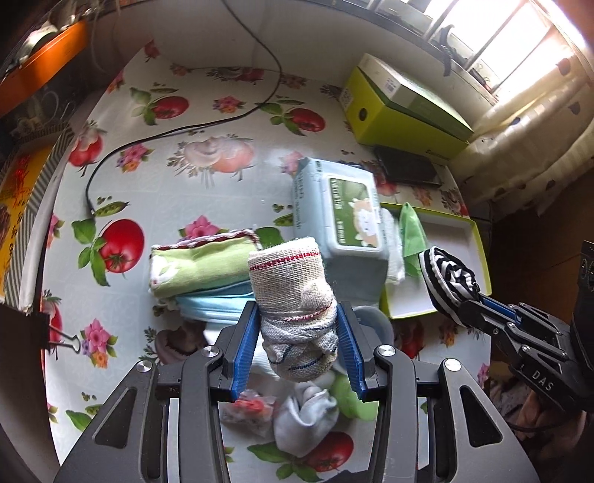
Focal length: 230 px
Locate a black flat case and estimate the distance from the camera (cm). (Use 'none' if it's out of view.)
Answer: x=407, y=169, 37.9 centimetres
Point to a green box. (Use 'none' if it's out of view.)
Answer: x=401, y=107
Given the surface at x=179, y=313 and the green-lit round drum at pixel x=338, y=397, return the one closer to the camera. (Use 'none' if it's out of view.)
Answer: none
